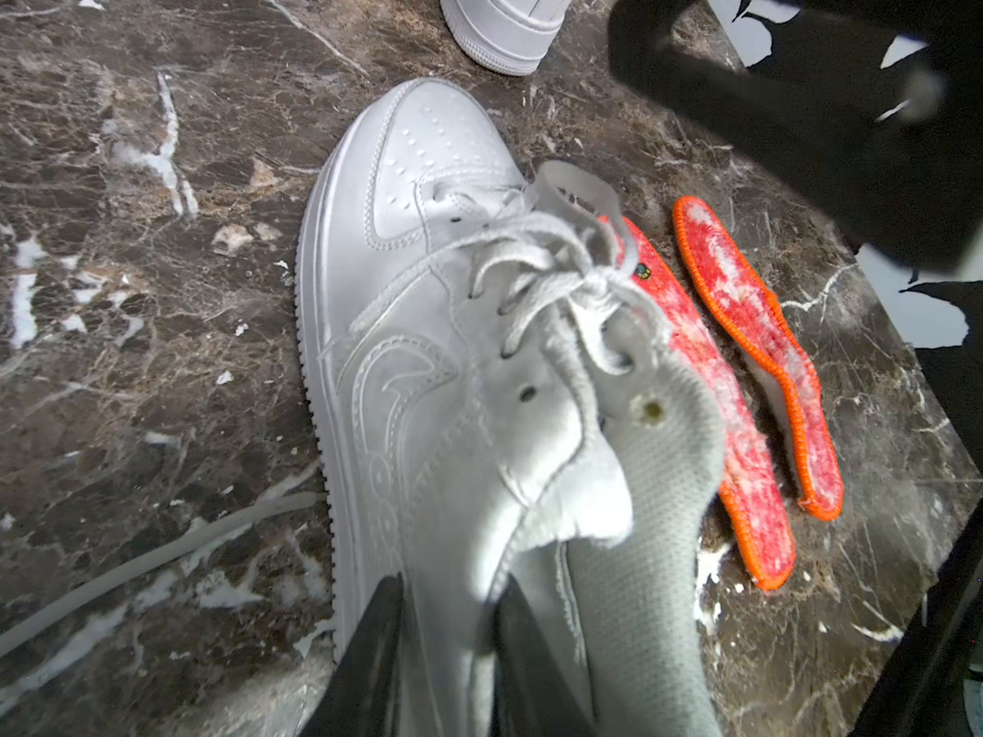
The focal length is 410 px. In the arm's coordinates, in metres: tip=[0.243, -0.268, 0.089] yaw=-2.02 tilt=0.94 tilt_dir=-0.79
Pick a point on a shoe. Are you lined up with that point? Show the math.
Shoe: at (434, 318)
Where the gripper would land if lowered vertically: (440, 591)
Gap right in the picture ≈ 0.000 m
Gap up in the picture ≈ 0.069 m
Picture right, in the arm's axes = (cos(yaw), sin(yaw)) = (cos(-2.02), sin(-2.02)) = (-0.434, -0.901)
Picture up, in the arm's axes = (-sin(yaw), cos(yaw)) = (0.901, -0.434)
Move = gap right · picture right + gap up · picture up = 0.000 · (-0.434, -0.901) + 0.069 · (0.901, -0.434) = (0.062, -0.030) m
New position = tip + move = (0.243, -0.268) + (0.062, -0.030) = (0.305, -0.298) m
Distance to move = √(0.062² + (-0.030)²) = 0.069 m
Lined up (within 0.02 m)? 0.069 ≥ 0.02, so no
